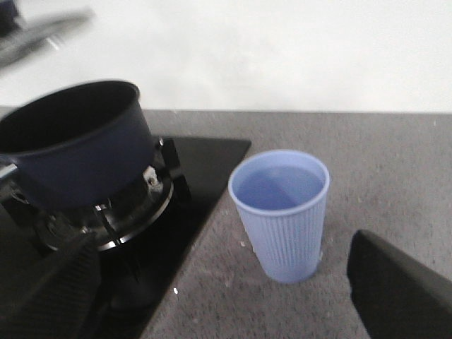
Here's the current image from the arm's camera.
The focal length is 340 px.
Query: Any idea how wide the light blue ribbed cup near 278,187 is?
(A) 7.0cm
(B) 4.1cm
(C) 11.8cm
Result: A
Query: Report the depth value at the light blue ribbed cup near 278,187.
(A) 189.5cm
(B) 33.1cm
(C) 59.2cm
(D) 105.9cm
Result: B
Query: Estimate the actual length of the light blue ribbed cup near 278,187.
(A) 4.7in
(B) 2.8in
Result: A
